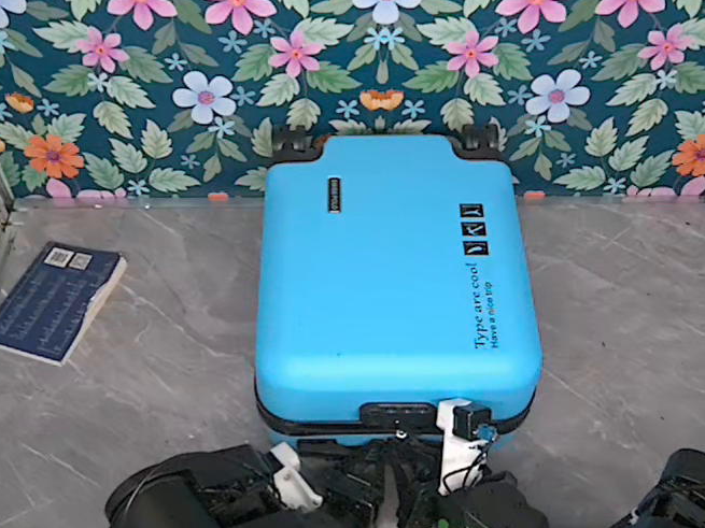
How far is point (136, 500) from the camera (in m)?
0.535
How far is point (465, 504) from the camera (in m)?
0.701
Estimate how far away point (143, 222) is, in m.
1.205
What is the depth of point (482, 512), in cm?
69.3
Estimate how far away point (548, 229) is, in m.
1.198
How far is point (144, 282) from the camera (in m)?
1.136
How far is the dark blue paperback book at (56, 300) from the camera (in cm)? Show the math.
True size ≈ 18.6 cm
Endpoints: (18, 355), (93, 246)
Size in pixels = sqrt((93 - 18)^2 + (355 - 246)^2) = 132 px
Focal length ≈ 790 px
Distance = focal length * true size / size in pixels = 790 * 18.6 / 132 = 111.3 cm
